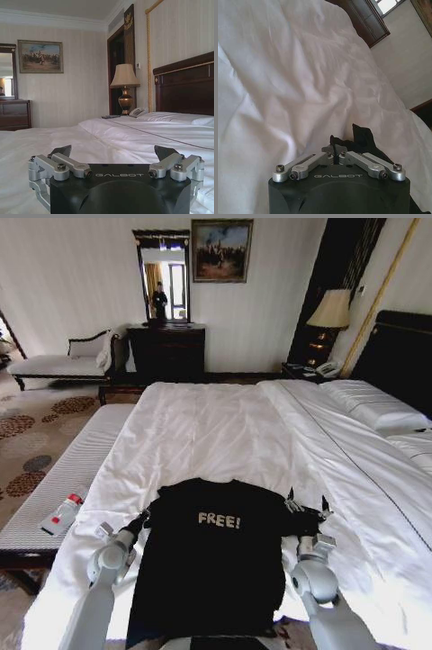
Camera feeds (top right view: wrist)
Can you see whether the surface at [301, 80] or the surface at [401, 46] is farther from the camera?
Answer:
The surface at [401, 46].
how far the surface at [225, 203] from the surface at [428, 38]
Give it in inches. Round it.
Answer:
Approx. 144 inches.
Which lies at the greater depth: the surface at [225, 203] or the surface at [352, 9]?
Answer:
The surface at [352, 9].
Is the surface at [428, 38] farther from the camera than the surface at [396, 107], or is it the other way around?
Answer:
The surface at [428, 38].
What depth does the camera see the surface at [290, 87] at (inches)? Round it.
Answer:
Approx. 10 inches.
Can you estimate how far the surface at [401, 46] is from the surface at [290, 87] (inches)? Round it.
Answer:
Approx. 134 inches.
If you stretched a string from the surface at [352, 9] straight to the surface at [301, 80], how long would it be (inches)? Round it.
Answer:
Approx. 110 inches.
